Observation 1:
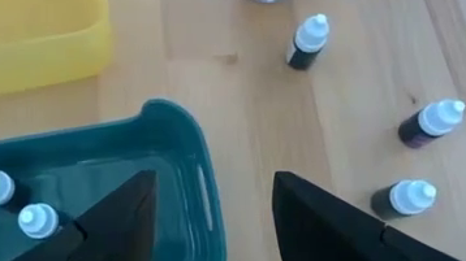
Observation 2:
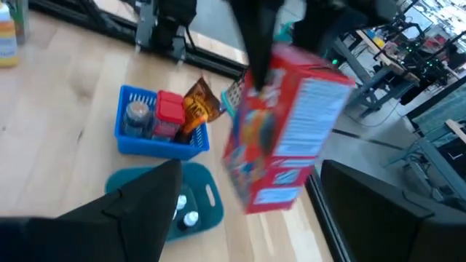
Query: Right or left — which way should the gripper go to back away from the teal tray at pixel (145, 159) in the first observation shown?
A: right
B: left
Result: A
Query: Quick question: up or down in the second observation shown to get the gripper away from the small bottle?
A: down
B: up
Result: B
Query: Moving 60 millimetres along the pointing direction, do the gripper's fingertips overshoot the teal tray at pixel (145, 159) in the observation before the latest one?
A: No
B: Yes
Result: A
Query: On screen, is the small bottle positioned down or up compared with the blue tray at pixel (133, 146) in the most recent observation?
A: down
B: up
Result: A
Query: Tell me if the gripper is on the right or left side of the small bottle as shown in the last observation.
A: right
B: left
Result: A
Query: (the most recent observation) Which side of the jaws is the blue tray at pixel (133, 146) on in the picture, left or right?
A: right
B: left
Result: B
